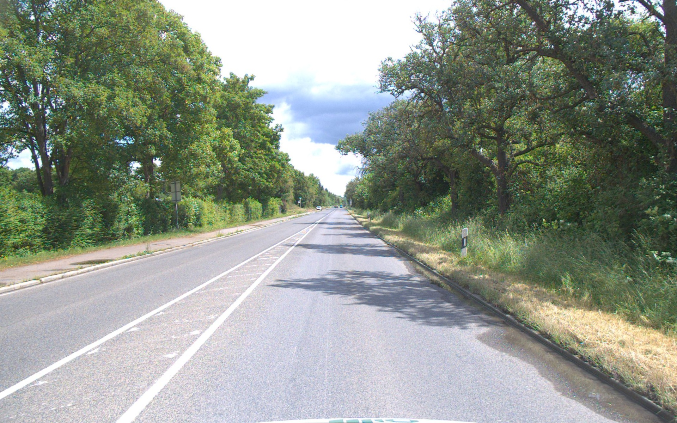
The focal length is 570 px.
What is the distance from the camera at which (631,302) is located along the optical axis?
856 centimetres

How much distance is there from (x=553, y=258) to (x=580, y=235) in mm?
1373

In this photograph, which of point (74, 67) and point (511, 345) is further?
point (74, 67)

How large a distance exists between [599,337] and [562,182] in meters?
12.2

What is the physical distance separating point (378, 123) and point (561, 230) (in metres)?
39.1

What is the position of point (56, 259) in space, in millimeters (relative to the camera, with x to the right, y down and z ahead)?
(-9067, 1559, 17960)

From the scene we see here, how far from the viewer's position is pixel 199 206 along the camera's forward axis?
4158 cm

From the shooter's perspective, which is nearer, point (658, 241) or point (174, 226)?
point (658, 241)

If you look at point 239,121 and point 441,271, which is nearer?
point 441,271

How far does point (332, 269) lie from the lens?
14436mm

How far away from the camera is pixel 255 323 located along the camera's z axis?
7.59 m

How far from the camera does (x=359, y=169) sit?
77575 millimetres

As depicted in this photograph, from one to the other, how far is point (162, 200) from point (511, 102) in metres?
23.5

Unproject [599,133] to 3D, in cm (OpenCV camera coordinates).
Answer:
(527, -147, 1177)

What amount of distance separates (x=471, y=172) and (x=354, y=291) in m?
19.8

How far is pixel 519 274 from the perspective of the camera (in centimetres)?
1304

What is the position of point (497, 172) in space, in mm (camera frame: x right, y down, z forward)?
(6040, -1331, 22419)

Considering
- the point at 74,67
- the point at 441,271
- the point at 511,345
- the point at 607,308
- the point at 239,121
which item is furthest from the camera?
the point at 239,121

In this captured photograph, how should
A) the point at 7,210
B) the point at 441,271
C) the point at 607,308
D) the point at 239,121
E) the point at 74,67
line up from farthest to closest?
the point at 239,121 → the point at 74,67 → the point at 7,210 → the point at 441,271 → the point at 607,308

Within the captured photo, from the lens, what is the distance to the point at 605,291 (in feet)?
31.4

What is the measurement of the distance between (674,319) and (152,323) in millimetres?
7056

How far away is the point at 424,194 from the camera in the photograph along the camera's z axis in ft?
143

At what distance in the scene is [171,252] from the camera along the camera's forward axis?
72.4 ft
